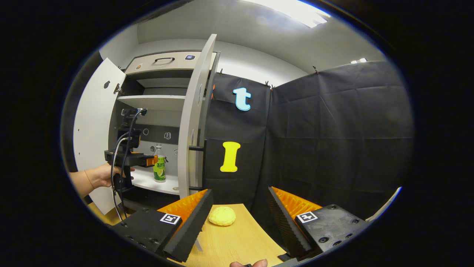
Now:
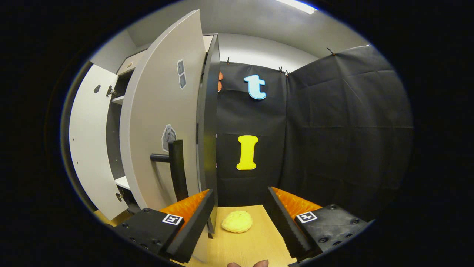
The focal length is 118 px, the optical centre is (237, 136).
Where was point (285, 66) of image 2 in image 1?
[271, 80]
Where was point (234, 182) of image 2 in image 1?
[218, 182]
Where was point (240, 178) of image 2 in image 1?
[223, 179]
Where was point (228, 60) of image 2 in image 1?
[221, 71]
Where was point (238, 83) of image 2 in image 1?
[227, 94]
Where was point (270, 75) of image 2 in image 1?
[256, 88]
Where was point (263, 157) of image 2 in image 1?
[244, 161]
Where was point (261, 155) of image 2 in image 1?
[243, 160]
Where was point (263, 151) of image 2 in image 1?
[244, 156]
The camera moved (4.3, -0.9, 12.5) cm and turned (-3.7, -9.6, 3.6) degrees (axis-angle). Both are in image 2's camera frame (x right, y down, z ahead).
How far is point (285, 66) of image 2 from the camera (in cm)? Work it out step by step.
Match in image 1: (271, 80)
Lens distortion: too large to triangulate
Depth by eye ~ 113.6 cm
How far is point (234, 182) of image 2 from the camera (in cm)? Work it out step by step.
Match in image 1: (218, 182)
Lens distortion: too large to triangulate
Depth by eye ~ 92.3 cm
